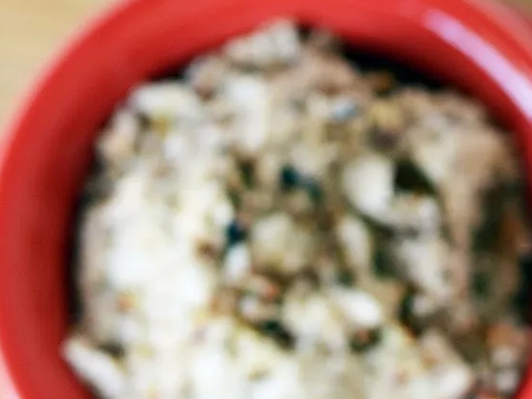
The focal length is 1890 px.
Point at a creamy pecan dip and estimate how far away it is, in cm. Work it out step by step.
Pixel: (302, 273)
Edges: (100, 157), (513, 388)
Apparent size = sqrt((513 - 100)^2 + (388 - 157)^2) = 473 px
Real size: about 9.4 cm
Distance = focal length * real size / apparent size = 1890 * 9.4 / 473 = 37.6 cm
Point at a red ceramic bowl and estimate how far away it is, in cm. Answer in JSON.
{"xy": [365, 23], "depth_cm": 39.8}
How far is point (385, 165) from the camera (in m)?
0.374
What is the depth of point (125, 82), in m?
0.395
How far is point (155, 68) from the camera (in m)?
0.400
